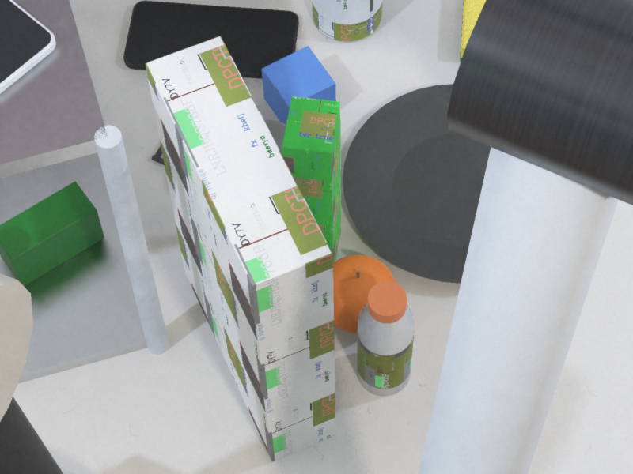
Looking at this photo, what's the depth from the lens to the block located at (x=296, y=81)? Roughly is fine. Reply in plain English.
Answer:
The block located at (x=296, y=81) has a depth from the camera of 1.4 m.
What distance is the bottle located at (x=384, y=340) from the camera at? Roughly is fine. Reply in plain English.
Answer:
The photo places the bottle located at (x=384, y=340) at a depth of 1.2 m.
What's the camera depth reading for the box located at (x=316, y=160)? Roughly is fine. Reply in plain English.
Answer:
In camera coordinates, the box located at (x=316, y=160) has a depth of 1.2 m.
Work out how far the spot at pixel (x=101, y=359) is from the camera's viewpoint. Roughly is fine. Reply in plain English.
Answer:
The spot at pixel (x=101, y=359) appears at a camera distance of 1.3 m.
